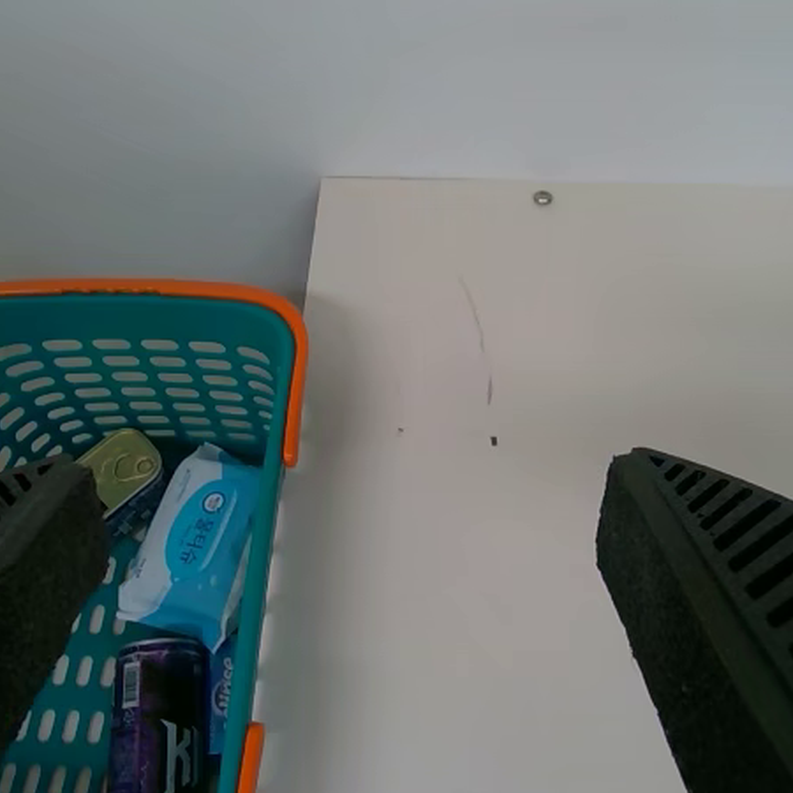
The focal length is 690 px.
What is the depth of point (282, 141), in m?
0.51
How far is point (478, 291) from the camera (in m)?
0.48
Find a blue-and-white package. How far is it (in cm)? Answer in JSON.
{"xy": [182, 589], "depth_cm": 47.8}
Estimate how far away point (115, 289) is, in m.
0.44
